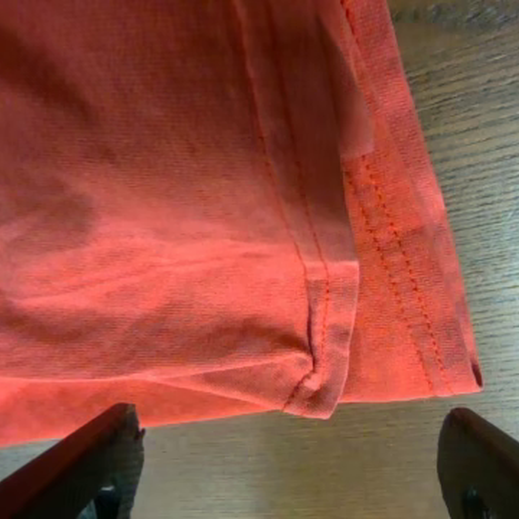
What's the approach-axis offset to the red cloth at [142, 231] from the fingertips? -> About 0.040 m.
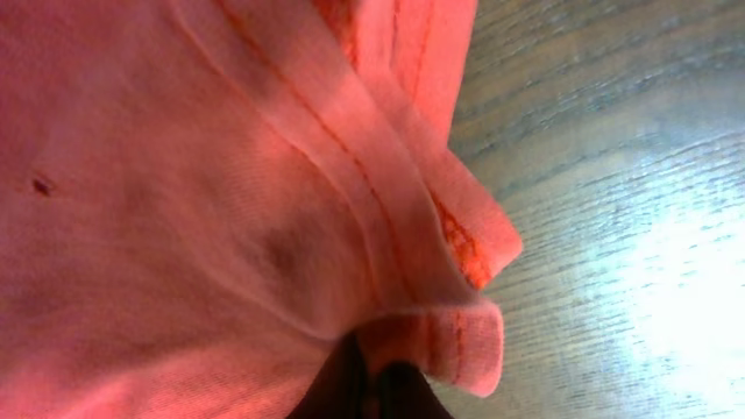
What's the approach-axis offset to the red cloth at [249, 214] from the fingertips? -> About 0.007 m.
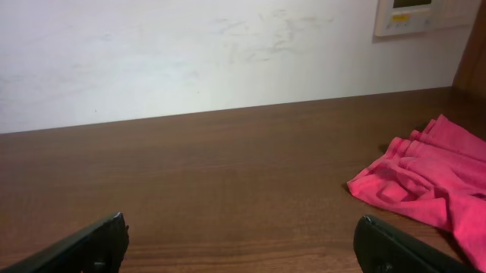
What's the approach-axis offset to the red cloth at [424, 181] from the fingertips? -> About 0.192 m.
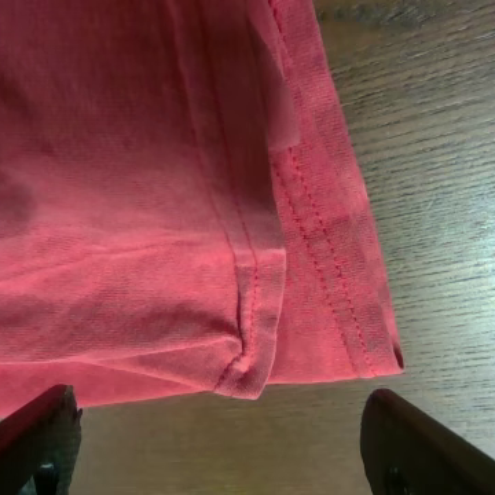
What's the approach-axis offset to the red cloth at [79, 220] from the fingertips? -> About 0.043 m.
